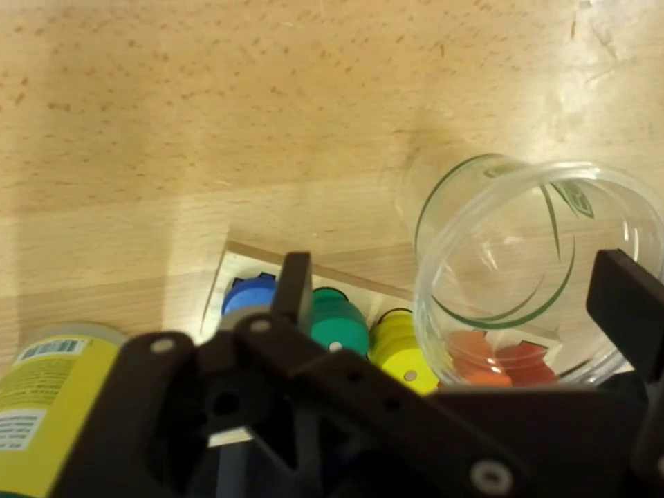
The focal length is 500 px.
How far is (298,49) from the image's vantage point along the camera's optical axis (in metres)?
0.23

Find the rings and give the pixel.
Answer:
[340, 328]

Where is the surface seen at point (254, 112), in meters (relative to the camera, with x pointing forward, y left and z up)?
(0.239, 0.036, 0.064)

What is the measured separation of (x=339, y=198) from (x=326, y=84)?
0.06 m

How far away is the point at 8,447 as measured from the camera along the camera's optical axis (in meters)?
0.20

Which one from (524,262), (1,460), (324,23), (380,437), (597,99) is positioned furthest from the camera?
(524,262)

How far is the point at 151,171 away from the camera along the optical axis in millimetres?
246

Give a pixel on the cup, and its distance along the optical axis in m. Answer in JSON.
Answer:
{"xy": [540, 270], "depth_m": 0.290}

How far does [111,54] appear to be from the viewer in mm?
223

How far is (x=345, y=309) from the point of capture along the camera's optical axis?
10.40 inches

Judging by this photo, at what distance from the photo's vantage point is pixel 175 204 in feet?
0.83

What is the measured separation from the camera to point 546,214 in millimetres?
276

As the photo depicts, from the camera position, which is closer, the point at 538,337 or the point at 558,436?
the point at 558,436

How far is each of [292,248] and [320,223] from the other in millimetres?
21

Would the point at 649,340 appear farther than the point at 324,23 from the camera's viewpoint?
No

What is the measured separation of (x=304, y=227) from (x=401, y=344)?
3.13 inches

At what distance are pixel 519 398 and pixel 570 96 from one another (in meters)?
0.21

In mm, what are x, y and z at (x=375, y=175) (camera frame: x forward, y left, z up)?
(258, -22, 38)

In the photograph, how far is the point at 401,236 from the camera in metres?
0.27
